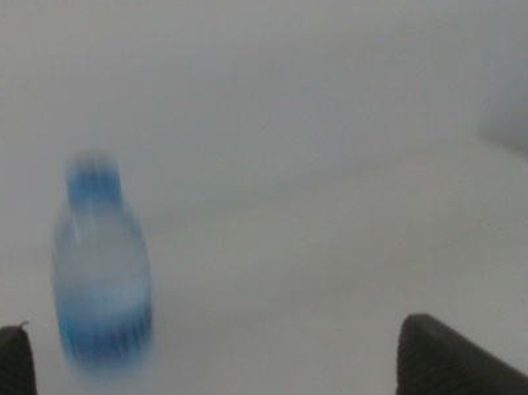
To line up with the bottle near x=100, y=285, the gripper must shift left.
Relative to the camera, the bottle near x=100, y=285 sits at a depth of 37.2 centimetres.
